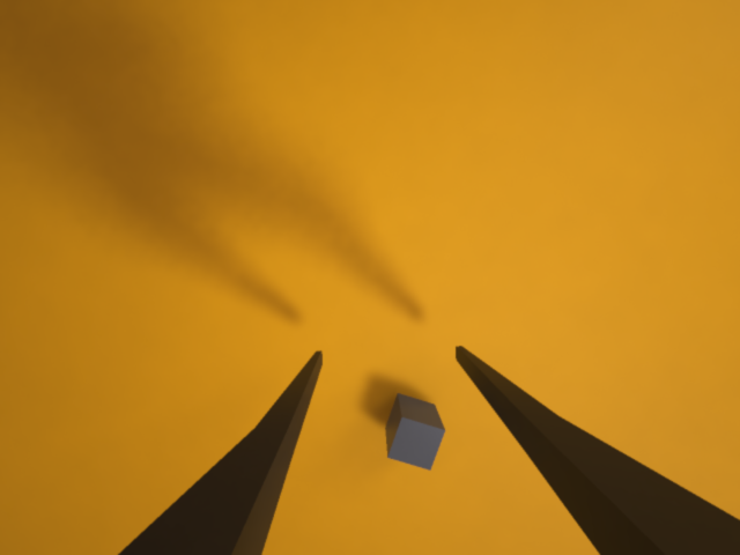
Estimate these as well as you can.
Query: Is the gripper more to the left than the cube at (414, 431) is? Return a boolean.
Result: True
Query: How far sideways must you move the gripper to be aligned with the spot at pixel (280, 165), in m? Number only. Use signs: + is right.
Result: -0.05
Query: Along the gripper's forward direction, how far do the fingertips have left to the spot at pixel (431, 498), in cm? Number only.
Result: 2
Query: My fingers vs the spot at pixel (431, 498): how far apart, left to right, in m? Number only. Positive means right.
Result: 0.03
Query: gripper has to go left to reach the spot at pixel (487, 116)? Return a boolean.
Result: False
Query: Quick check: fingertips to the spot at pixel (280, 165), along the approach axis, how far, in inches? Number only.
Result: 1
